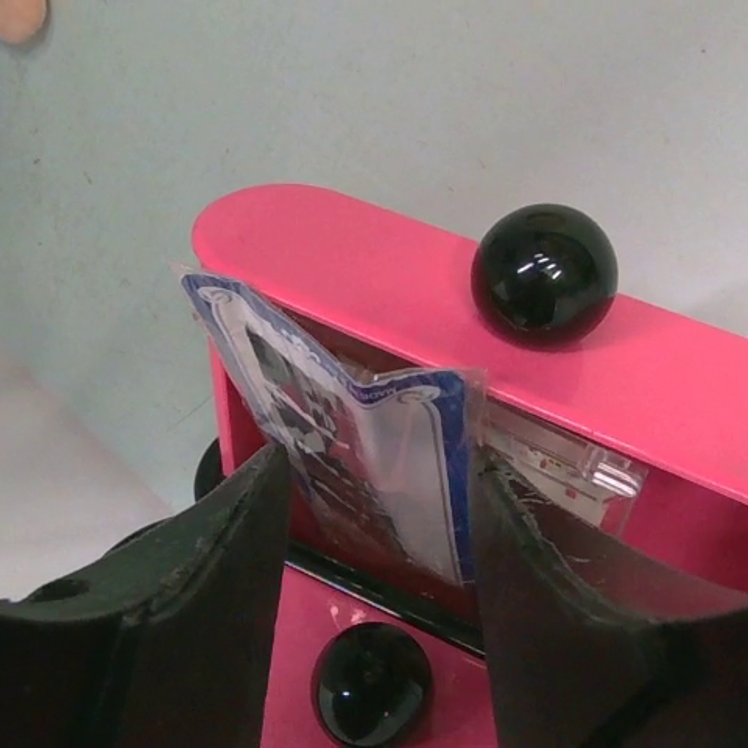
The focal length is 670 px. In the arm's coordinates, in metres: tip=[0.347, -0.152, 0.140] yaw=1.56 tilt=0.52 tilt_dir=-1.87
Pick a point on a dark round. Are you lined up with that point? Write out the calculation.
Dark round: at (370, 670)
Going straight down, the gripper lands at: (393, 434)
Error right in the image: about 0.012 m (measured in the arm's xy plane; from this camera angle, the point appears left of the landing spot)
Error up in the image: about -0.046 m
Image right, in the arm's axes = (cos(yaw), sin(yaw)) = (cos(1.56), sin(1.56)) = (0.011, 1.000)
Image up, in the arm's axes = (-sin(yaw), cos(yaw)) = (-1.000, 0.011)
Move = error right * image right + error up * image up = 0.012 * (0.011, 1.000) + (-0.046) * (-1.000, 0.011) = (0.046, 0.011) m
New position = tip + move = (0.347, -0.152) + (0.046, 0.011) = (0.393, -0.141) m
Distance to move = sqrt(0.046^2 + 0.011^2) = 0.047 m
Lined up (within 0.02 m)? 0.047 >= 0.02, so no
